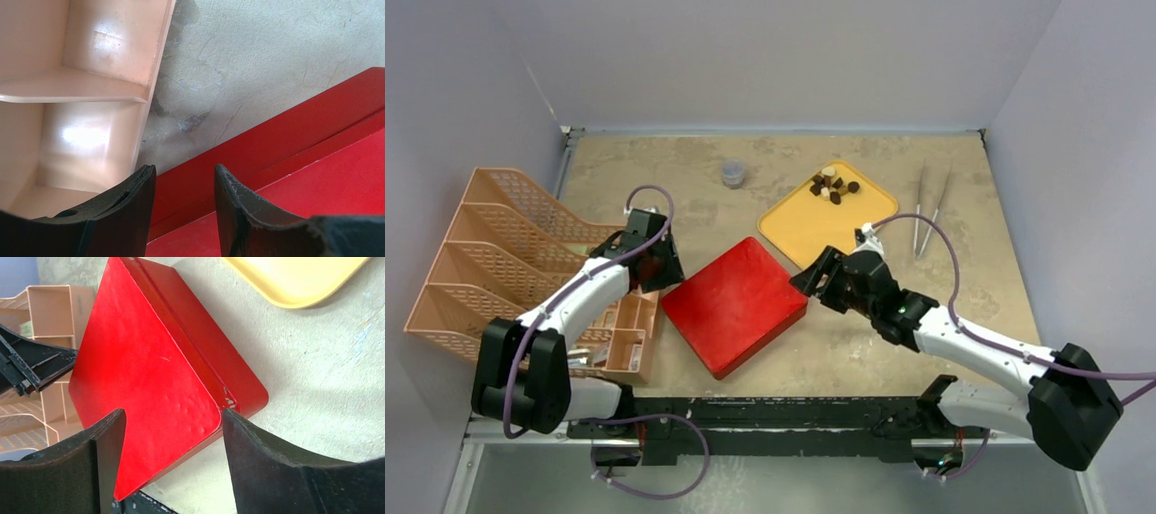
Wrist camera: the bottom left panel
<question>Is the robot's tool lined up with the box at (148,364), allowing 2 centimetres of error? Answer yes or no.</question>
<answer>No.</answer>
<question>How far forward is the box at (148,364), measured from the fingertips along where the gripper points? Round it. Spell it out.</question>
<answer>Seven centimetres.</answer>
